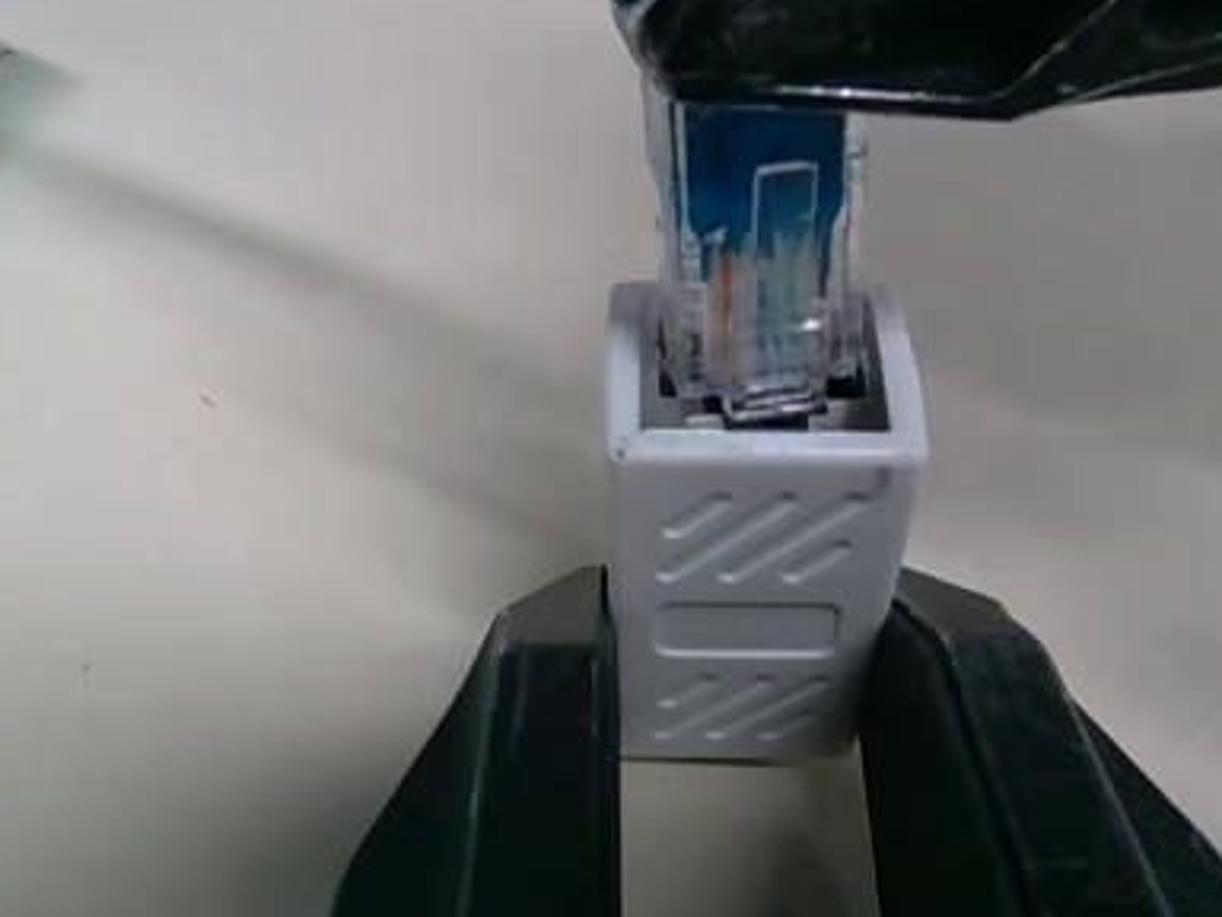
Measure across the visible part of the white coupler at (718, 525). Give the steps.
Actual span ~ 1.9 cm
Edges: (615, 525), (908, 525)
Apparent span = 908 - 615 = 293 px
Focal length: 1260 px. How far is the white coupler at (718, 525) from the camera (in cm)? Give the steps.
Depth = focal length * actual span / apparent span = 1260 * 1.9 / 293 = 8.2 cm
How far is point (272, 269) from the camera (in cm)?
14.2
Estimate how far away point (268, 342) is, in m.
0.134
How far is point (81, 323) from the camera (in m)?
0.135
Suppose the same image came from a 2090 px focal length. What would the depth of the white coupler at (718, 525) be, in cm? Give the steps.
Depth = focal length * actual span / apparent span = 2090 * 1.9 / 293 = 13.6 cm
